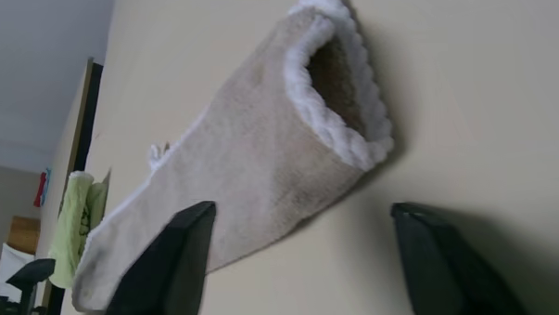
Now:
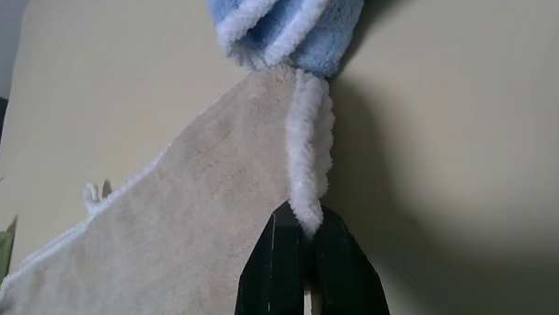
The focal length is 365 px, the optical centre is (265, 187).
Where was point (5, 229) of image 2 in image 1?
[100, 181]
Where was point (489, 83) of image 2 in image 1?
[503, 12]
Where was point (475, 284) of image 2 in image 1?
[461, 225]
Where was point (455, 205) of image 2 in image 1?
[453, 146]
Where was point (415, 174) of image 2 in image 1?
[420, 115]
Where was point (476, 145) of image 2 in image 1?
[481, 81]
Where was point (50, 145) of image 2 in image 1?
[133, 109]
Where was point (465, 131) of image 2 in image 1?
[473, 67]
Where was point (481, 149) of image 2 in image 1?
[486, 85]
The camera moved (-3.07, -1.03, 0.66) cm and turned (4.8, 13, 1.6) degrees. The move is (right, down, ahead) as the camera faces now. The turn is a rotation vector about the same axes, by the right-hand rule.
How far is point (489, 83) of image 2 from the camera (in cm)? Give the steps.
Same point in image 1: (503, 12)
Lens distortion: small
Without the rotation = (503, 12) rotated by (-4.8, -13, -1.6) degrees = (389, 60)
Parallax in x = 389 - 489 = -100 px
Pixels from centre = 389 - 265 = 124 px
Depth = (focal length * move right - pixels from centre * move ahead) / parallax = (365 * (-3.07) - 124 * 0.66) / (-100) = (-1120.55 - 81.84) / (-100) = -1202.39 / (-100) = 12.0 cm
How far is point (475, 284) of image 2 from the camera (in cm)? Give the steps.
Same point in image 1: (461, 225)
Lens distortion: small
Without the rotation = (461, 225) rotated by (-4.8, -13, -1.6) degrees = (367, 248)
Parallax in x = 367 - 475 = -108 px
Pixels from centre = 367 - 265 = 102 px
Depth = (focal length * move right - pixels from centre * move ahead) / parallax = (365 * (-3.07) - 102 * 0.66) / (-108) = (-1120.55 - 67.32) / (-108) = -1187.87 / (-108) = 11.0 cm
